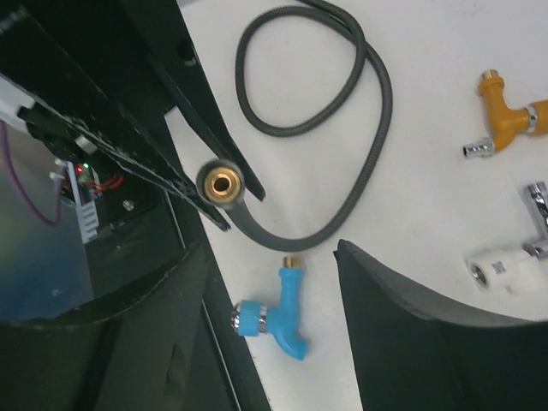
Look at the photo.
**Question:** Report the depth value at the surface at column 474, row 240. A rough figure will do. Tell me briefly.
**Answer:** The surface at column 474, row 240 appears at a camera distance of 37 cm.

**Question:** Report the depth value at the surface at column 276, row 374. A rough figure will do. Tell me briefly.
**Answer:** The surface at column 276, row 374 appears at a camera distance of 36 cm.

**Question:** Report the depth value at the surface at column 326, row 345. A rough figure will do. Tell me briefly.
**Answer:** The surface at column 326, row 345 appears at a camera distance of 36 cm.

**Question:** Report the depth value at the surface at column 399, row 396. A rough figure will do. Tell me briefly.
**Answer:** The surface at column 399, row 396 appears at a camera distance of 8 cm.

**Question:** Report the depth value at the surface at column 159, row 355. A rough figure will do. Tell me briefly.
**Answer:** The surface at column 159, row 355 appears at a camera distance of 9 cm.

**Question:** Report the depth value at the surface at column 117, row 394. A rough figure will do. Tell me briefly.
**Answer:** The surface at column 117, row 394 appears at a camera distance of 7 cm.

